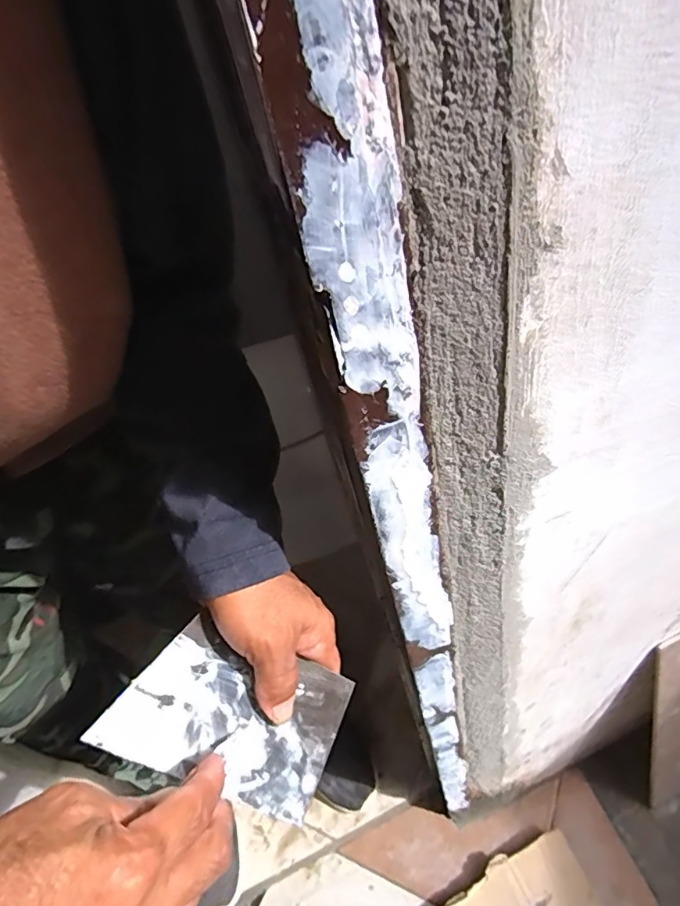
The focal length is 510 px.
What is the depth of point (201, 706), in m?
0.326
